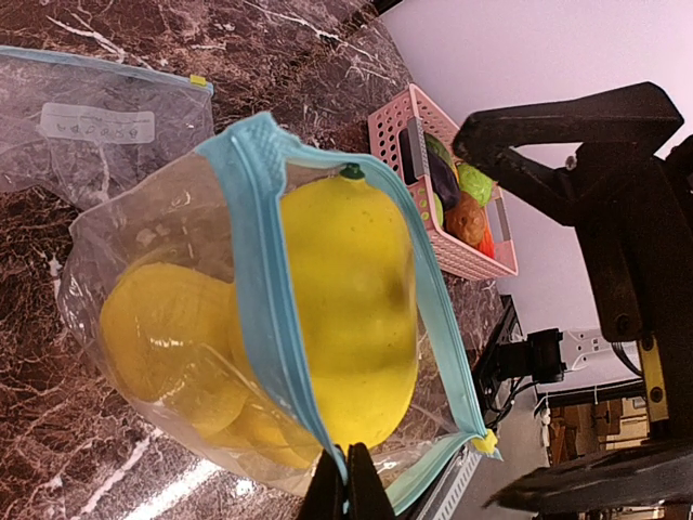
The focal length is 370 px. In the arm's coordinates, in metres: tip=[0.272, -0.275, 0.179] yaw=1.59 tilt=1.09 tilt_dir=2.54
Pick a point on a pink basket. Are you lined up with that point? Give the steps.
Pink basket: pixel (458, 259)
Going straight down, the gripper lands at: (346, 458)
Error right in the picture ≈ 0.364 m
Error up in the picture ≈ 0.199 m
Picture right, in the arm's axes = (cos(yaw), sin(yaw)) = (cos(1.59), sin(1.59)) = (-0.019, 1.000)
Picture up, in the arm's axes = (-sin(yaw), cos(yaw)) = (-1.000, -0.019)
Move = error right · picture right + error up · picture up = 0.364 · (-0.019, 1.000) + 0.199 · (-1.000, -0.019) = (-0.206, 0.360) m
New position = tip + move = (0.272, -0.275) + (-0.206, 0.360) = (0.066, 0.085) m
Distance to move = √((-0.206)² + 0.360²) = 0.415 m
Lined up (within 0.02 m)? 0.415 ≥ 0.02, so no
